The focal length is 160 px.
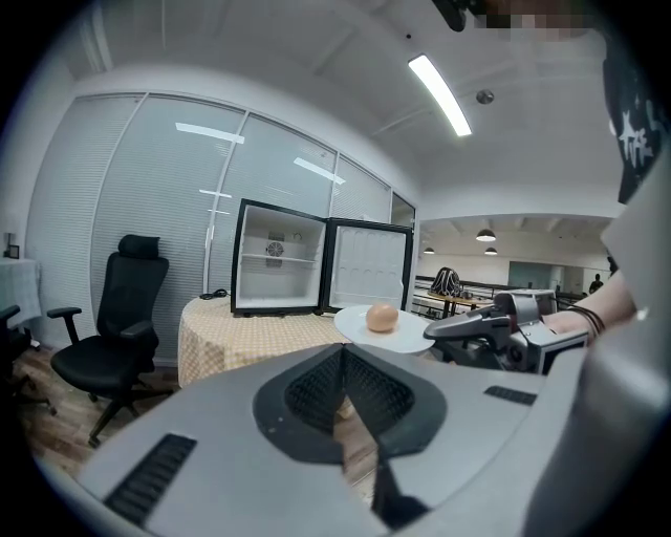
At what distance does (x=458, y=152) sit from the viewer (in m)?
2.277

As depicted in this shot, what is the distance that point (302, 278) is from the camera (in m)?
0.904

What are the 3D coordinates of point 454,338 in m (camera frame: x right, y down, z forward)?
(0.149, 0.089, 0.165)

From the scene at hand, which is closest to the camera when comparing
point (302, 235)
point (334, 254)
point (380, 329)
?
point (380, 329)

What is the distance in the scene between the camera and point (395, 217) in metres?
2.756

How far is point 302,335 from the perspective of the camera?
20.66 inches

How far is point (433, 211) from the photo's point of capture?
277.5cm

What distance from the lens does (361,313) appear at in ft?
0.869

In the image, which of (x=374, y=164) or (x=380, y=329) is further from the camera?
(x=374, y=164)

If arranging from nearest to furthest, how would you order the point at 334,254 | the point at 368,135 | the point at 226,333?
1. the point at 226,333
2. the point at 334,254
3. the point at 368,135

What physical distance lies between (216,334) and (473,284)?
3681 mm

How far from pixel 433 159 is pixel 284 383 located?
4129 millimetres

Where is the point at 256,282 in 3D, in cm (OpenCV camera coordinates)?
(-42.9, 7.7, 78.1)

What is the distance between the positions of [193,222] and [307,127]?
4.985 feet

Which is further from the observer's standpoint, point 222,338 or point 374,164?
point 374,164

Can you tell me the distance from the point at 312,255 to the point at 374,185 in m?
1.837

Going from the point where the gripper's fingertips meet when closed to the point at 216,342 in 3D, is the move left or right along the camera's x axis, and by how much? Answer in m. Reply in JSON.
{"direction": "left", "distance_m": 0.356}

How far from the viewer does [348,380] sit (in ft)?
0.312

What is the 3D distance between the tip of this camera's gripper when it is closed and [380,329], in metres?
0.125

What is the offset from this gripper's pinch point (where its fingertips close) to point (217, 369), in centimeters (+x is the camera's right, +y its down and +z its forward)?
(-36.5, 25.0, 24.7)

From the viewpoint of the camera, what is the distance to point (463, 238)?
3.355 metres

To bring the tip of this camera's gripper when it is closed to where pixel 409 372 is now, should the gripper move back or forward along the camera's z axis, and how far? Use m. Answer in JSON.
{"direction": "back", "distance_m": 0.044}

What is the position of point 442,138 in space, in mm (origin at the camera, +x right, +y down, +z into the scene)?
(1973, -2427, 2147)

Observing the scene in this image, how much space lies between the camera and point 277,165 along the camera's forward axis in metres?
1.284

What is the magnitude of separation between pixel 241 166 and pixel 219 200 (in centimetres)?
36.2

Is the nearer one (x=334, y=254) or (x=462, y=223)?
(x=334, y=254)

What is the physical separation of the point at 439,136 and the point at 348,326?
367.1 cm
